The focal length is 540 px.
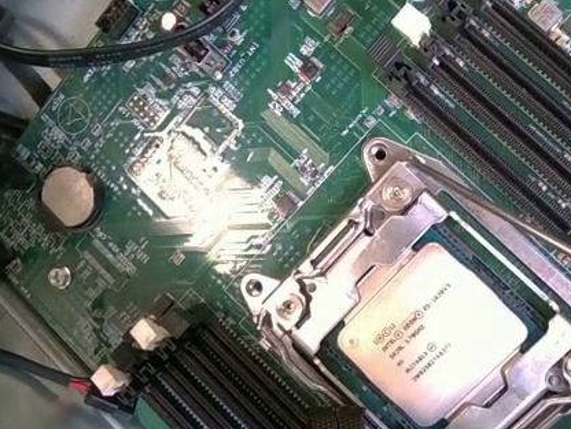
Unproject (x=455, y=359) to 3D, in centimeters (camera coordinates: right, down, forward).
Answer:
(4.7, 4.0, 14.6)

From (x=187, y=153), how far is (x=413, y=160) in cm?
7.0

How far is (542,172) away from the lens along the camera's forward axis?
0.145 meters

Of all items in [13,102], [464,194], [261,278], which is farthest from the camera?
[13,102]

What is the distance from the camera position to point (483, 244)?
14.7 cm

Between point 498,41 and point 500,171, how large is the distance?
0.035 metres

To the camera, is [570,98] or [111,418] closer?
[570,98]

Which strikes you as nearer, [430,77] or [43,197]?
[430,77]

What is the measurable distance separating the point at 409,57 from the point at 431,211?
0.042m

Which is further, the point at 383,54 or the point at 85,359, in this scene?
the point at 85,359

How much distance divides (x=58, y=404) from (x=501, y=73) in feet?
0.529

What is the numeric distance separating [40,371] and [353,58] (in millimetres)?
134

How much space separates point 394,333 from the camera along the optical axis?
150 millimetres

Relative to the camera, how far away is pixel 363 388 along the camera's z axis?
0.158m

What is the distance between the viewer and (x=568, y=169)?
0.466ft

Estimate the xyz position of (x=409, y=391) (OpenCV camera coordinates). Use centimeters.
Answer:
(3.5, 5.0, 14.9)

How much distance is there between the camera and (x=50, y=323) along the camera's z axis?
0.607ft

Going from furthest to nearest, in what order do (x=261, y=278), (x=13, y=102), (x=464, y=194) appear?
(x=13, y=102) > (x=261, y=278) > (x=464, y=194)

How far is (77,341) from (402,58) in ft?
0.451

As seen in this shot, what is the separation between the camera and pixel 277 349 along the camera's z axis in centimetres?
16.3

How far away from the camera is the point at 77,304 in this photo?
0.183 meters

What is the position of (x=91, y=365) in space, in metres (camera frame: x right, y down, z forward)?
(-0.066, 0.051, 0.181)

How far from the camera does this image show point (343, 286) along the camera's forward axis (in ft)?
0.509
